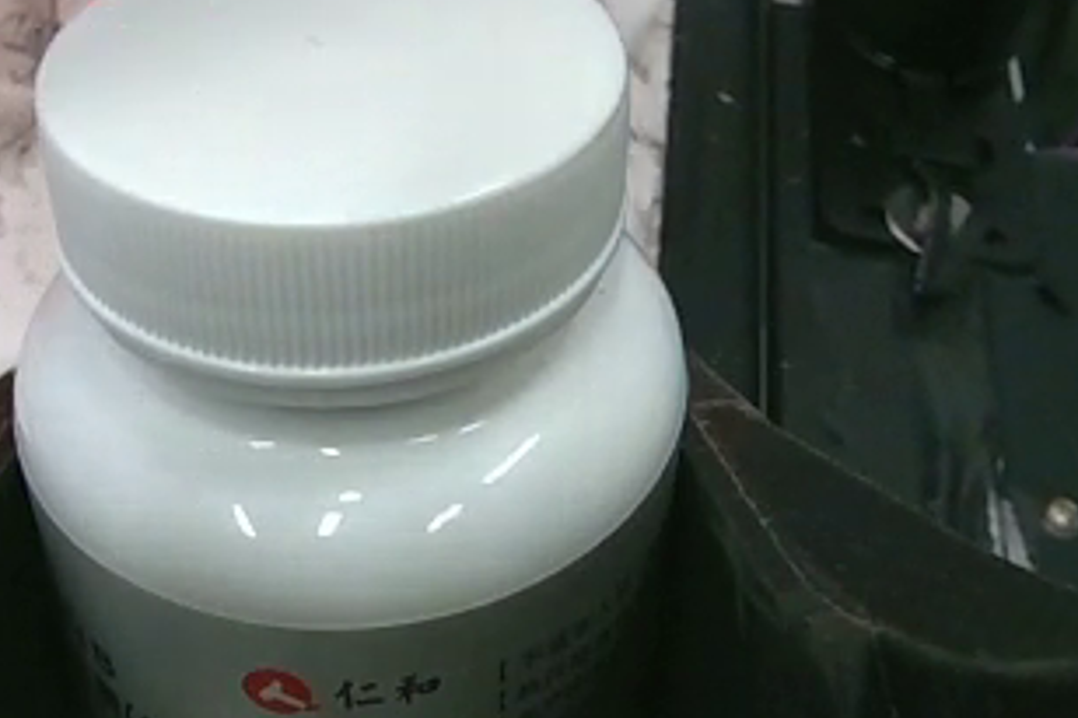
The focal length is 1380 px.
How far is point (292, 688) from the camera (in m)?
0.088
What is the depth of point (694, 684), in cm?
10.3
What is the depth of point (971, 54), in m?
0.452
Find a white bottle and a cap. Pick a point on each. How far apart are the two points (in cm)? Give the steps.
White bottle: pixel (358, 380), depth: about 8.0 cm
Cap: pixel (334, 148), depth: about 7.9 cm
Difference across the image: about 1.3 cm
Depth difference = 8.0 - 7.9 = 0.1 cm
Straight-line distance = sqrt(difference across the image^2 + depth difference^2) = sqrt(1.3^2 + 0.1^2) = 1.3 cm
